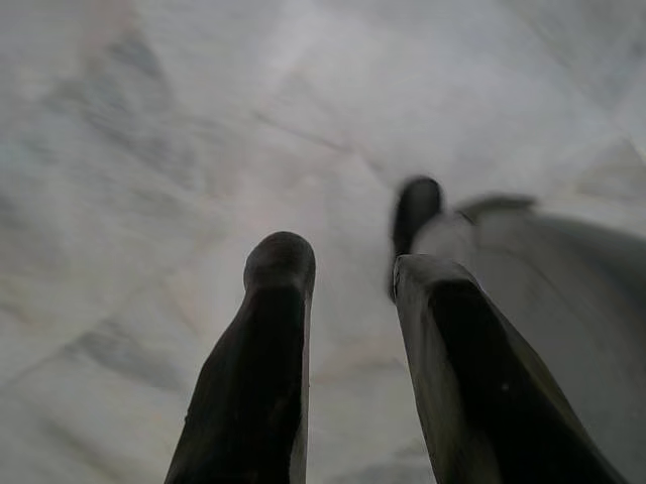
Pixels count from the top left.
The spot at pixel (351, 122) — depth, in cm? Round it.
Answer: 57cm
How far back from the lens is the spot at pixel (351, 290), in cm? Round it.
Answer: 61cm
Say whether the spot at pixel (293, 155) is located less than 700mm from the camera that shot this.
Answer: Yep
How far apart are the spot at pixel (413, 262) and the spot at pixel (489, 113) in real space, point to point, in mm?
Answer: 532mm
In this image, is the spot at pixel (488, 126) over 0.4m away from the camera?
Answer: Yep
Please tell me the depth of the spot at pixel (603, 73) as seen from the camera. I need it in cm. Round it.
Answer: 54cm
